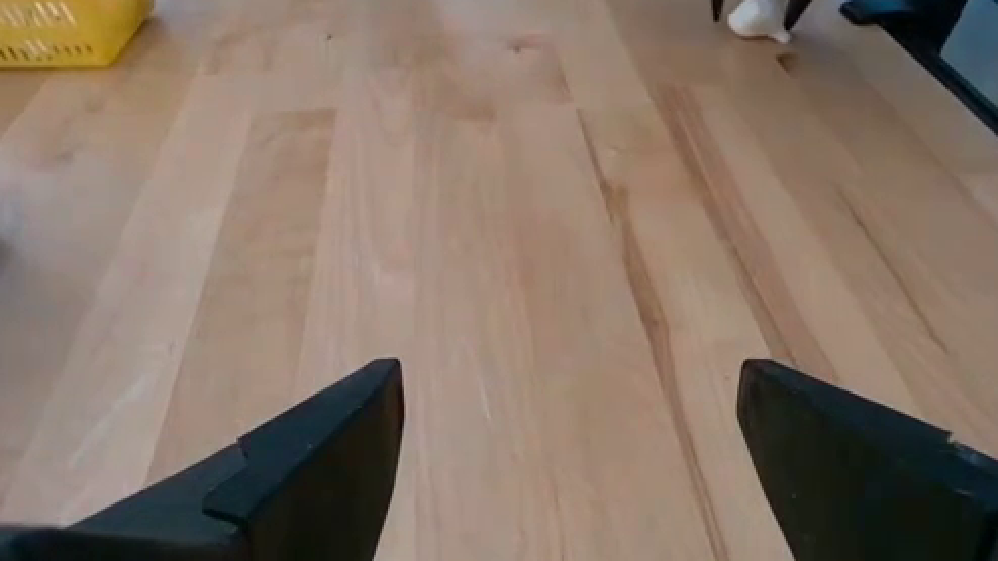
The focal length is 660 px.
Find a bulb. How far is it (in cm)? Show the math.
Location: (758, 9)
Endpoints: (728, 14), (782, 14)
Apparent size = 782 - 728 = 54 px
Physical size ~ 3.5 cm
Distance from the camera = focal length * physical size / apparent size = 660 * 3.5 / 54 = 42.8 cm
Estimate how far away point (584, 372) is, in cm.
25.6
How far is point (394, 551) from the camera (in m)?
0.21
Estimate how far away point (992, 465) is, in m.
0.07
